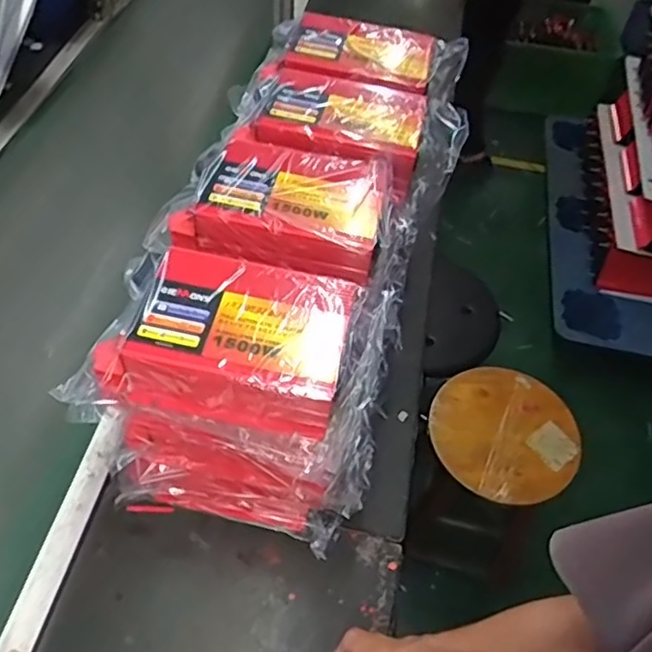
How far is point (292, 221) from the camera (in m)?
0.721
